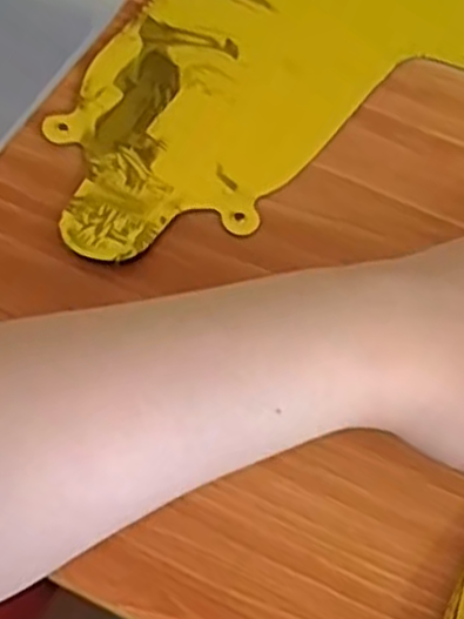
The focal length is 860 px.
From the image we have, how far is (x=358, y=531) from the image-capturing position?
0.304 meters

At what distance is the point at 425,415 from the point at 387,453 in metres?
0.041

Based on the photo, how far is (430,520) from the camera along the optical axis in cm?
30.4

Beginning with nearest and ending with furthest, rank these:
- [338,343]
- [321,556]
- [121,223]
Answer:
1. [338,343]
2. [321,556]
3. [121,223]

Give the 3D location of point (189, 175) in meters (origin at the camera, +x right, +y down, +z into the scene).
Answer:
(-0.018, -0.058, 0.372)

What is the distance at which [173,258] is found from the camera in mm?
356

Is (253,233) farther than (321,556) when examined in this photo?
Yes

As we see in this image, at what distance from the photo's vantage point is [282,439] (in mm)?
278

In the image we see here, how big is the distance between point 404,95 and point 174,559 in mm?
229

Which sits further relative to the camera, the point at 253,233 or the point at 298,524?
the point at 253,233

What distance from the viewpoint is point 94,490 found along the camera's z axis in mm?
266

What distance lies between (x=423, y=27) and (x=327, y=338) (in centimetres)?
20.8

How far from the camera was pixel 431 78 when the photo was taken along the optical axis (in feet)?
1.300

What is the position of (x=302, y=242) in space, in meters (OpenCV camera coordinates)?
(0.030, -0.028, 0.361)

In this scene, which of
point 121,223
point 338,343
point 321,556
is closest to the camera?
point 338,343

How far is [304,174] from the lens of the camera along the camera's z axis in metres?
0.372

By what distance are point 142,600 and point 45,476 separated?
0.066 m

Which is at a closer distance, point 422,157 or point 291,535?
point 291,535

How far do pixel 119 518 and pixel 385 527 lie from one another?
0.094 meters

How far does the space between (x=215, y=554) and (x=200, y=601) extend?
1.6 cm

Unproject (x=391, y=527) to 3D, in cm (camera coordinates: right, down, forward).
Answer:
(5.7, 7.8, 30.4)

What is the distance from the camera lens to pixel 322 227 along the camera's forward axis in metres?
0.363

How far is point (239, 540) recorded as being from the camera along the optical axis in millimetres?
304
